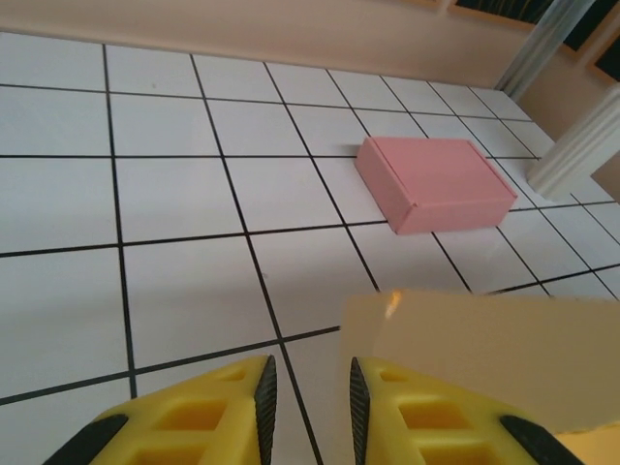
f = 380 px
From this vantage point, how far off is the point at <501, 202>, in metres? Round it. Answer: 0.41 metres
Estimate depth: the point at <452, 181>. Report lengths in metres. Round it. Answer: 0.40 metres
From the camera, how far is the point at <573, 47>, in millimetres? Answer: 686 millimetres
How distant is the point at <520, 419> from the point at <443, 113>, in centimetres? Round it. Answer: 61 centimetres
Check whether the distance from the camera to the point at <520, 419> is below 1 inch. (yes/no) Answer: no
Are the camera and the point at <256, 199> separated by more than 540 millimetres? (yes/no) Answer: no
